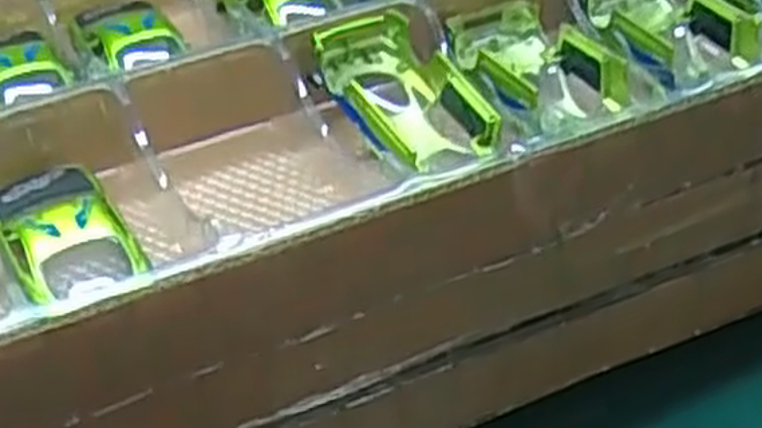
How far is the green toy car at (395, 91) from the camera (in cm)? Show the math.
Edge pixels: (334, 25), (467, 157)
Actual size ≈ 9.3 cm
Apparent size = √((467 − 334)² + (157 − 25)²) = 187 px
Focal length ≈ 1050 px
Distance = focal length × actual size / apparent size = 1050 × 9.3 / 187 = 52.2 cm
